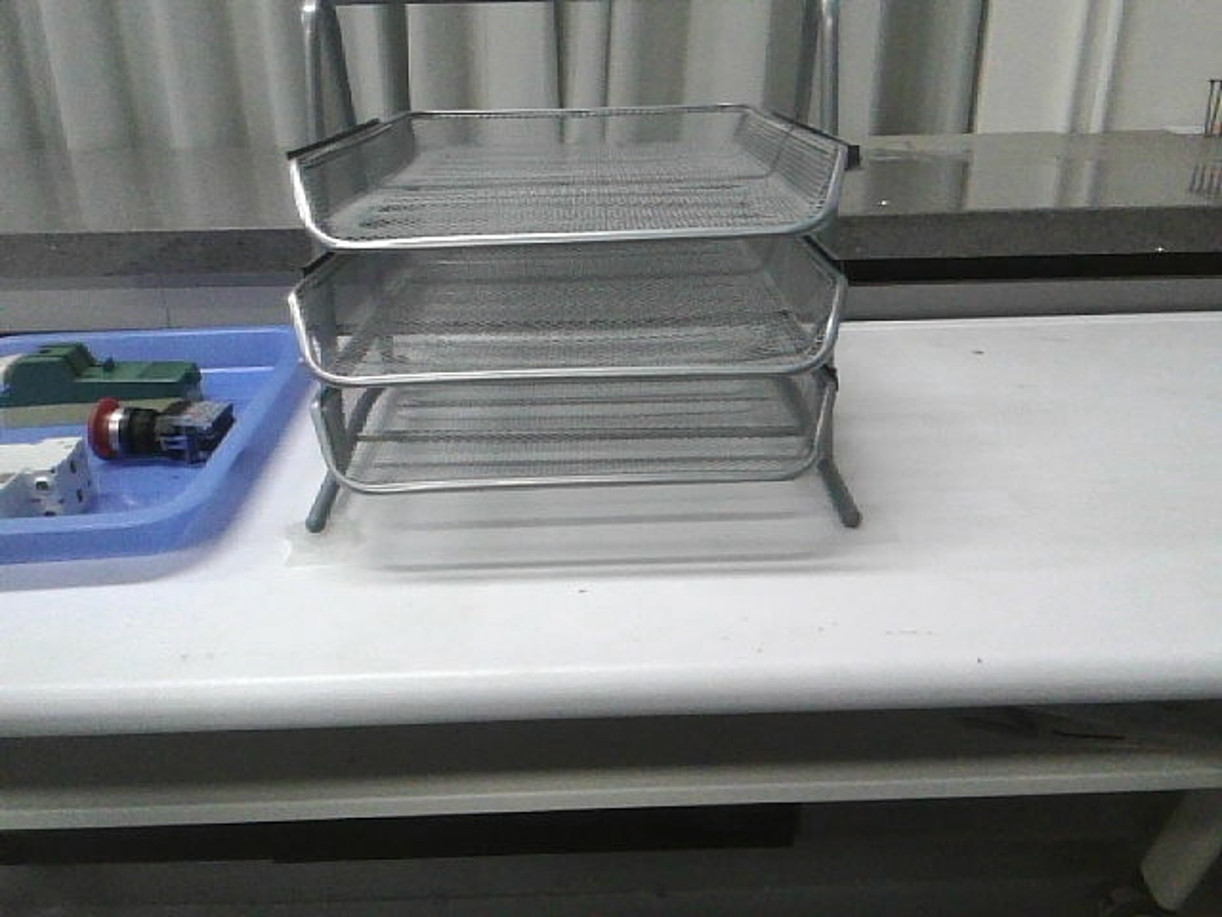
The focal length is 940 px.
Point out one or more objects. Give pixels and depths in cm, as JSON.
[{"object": "red emergency stop button", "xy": [180, 430], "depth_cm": 57.1}, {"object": "grey stone counter", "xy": [948, 197], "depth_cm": 140.6}, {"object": "top silver mesh tray", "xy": [550, 155], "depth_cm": 71.5}, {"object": "bottom silver mesh tray", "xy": [358, 444], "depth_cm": 48.9}, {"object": "green terminal block module", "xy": [60, 386], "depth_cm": 62.5}, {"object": "blue plastic tray", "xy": [144, 509], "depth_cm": 53.7}]
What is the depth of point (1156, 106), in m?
1.348
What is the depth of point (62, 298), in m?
0.818
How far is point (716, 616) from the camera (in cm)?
42.6
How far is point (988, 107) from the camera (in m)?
1.353
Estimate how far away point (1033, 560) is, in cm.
46.4
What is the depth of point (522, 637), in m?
0.414
